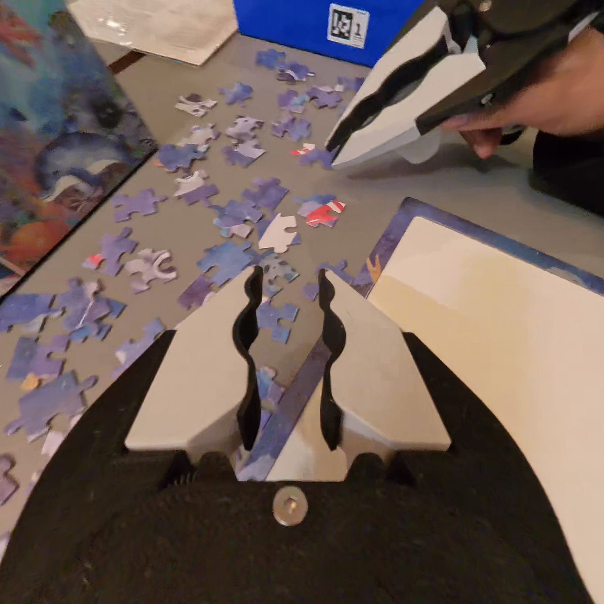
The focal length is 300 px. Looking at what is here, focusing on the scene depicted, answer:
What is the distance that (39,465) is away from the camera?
15.8cm

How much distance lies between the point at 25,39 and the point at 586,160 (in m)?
0.377

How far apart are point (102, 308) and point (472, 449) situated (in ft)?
0.709

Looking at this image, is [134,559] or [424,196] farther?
[424,196]

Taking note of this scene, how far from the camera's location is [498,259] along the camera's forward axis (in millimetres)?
225

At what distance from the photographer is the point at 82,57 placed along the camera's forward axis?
0.203 m

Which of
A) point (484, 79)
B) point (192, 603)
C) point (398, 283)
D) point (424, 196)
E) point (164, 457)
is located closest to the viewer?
point (192, 603)

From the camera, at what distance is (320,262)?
0.221 meters

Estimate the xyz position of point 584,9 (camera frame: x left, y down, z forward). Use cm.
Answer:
(-13.7, -14.2, 14.9)

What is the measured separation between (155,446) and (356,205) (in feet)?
0.742

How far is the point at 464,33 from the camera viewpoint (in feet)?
0.618

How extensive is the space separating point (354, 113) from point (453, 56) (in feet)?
0.214

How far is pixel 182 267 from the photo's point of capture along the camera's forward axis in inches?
8.45

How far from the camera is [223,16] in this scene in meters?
0.367

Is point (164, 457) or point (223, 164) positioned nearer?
point (164, 457)

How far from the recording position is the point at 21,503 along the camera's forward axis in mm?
150

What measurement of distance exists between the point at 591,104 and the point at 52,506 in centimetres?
30.1

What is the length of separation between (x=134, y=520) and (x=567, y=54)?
0.276 metres

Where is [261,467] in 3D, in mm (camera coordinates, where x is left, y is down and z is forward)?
(22, 90, 161)

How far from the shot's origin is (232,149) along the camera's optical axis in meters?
0.268

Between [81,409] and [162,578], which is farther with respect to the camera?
[81,409]

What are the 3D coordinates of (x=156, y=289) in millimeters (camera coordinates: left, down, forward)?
(102, -9, 206)

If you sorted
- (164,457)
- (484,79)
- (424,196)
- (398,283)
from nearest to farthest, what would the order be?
(164,457) < (484,79) < (398,283) < (424,196)
